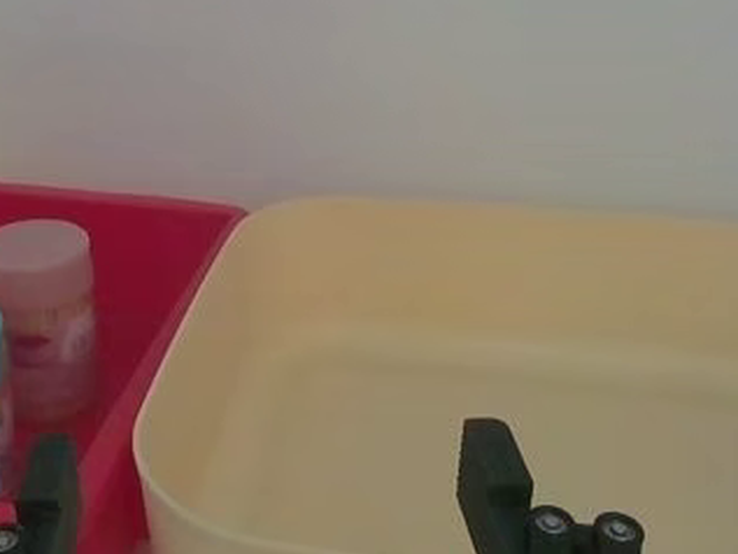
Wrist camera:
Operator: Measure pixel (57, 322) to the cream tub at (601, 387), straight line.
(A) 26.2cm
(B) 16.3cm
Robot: (A)
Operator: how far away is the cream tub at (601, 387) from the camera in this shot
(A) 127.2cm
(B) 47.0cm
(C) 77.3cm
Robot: (B)
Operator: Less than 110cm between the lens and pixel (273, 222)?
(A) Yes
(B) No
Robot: (A)
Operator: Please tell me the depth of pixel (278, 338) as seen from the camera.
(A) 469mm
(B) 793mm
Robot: (A)
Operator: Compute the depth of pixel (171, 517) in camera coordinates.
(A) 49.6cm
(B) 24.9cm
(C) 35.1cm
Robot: (B)
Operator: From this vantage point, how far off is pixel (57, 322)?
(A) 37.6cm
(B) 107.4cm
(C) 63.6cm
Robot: (A)
